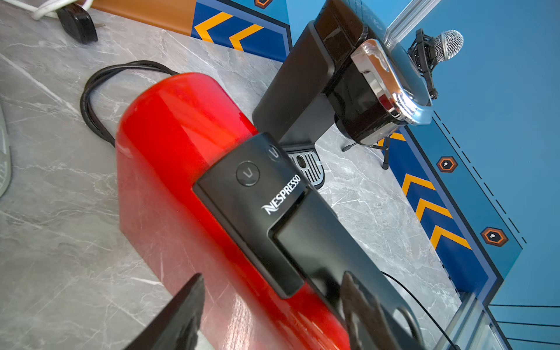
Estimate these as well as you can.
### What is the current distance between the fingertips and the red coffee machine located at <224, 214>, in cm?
3.9 cm.

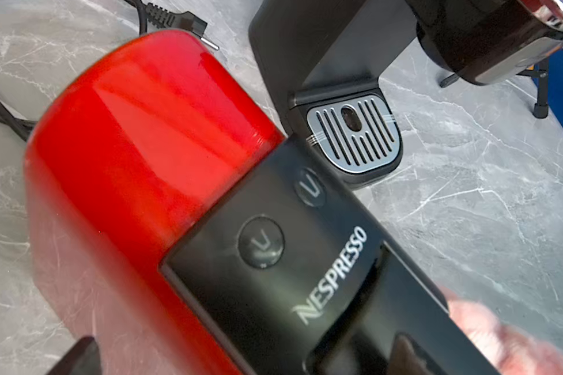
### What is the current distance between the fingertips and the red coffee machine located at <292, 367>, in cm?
1.2 cm.

